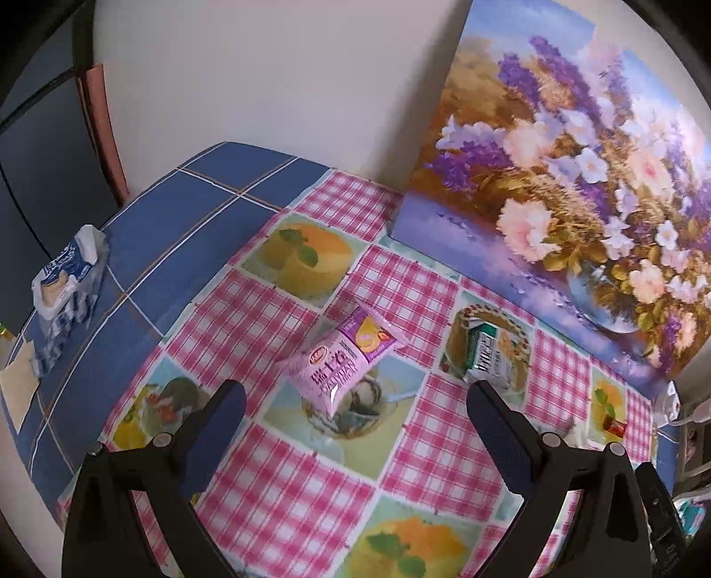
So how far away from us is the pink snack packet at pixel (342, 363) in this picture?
22.1cm.

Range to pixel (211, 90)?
39.9cm.

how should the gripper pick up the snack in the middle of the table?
close gently around the middle of the wrapper so what's inside doesn't get squashed.

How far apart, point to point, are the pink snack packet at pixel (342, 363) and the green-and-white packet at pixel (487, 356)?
14.6cm.

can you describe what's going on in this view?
a table with a checked, fruit-patterned cover has a few small packets on it, and a colourful flower painting stands at the back right. dark gripper fingers reach in from the bottom of the view. there's also a crumpled wrapper on the blue tiled-looking area at the left.

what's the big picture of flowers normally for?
decorating a room

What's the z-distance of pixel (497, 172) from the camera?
24.7cm.

